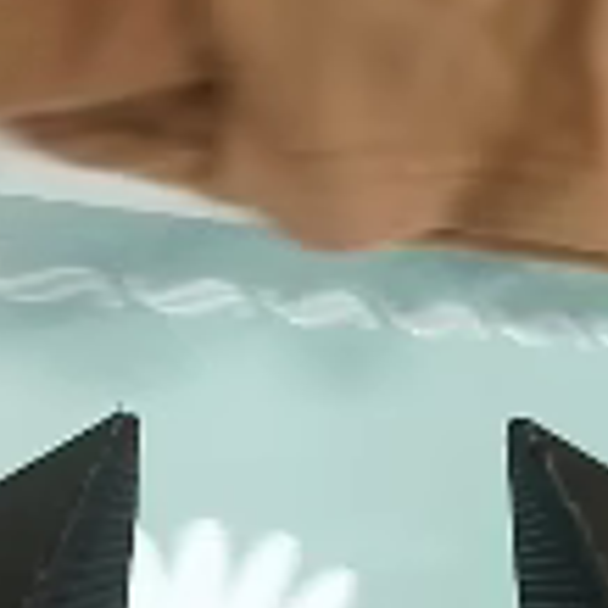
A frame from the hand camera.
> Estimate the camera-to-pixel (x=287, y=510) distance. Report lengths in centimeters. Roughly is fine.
Approximately 33 centimetres
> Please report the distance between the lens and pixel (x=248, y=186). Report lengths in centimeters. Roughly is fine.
Approximately 31 centimetres
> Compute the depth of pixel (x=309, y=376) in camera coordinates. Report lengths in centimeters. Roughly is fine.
Approximately 33 centimetres
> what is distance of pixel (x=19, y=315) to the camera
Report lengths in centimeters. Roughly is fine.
Approximately 30 centimetres
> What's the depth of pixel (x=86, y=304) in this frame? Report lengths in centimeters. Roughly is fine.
Approximately 30 centimetres
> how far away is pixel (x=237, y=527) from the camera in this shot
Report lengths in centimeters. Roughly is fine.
Approximately 32 centimetres
